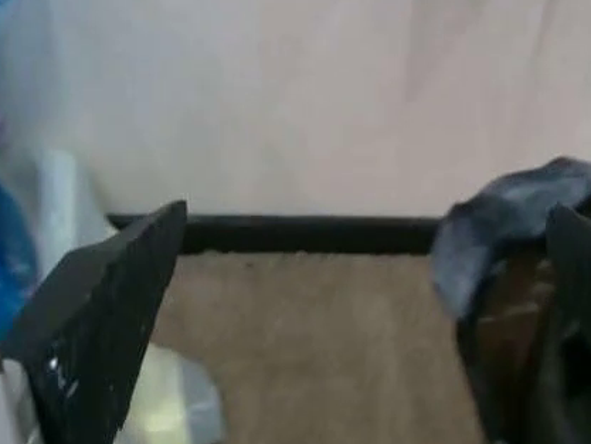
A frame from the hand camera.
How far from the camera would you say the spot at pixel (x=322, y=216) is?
25.9 in.
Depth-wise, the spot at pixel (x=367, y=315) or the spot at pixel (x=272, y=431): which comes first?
The spot at pixel (x=272, y=431).
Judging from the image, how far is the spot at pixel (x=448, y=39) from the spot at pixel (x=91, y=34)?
15.6 in.
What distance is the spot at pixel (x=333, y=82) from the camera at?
21.1 in.
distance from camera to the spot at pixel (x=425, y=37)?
19.6 in.
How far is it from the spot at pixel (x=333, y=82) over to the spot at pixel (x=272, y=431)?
12.3 in.
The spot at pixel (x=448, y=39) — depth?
19.6 in.
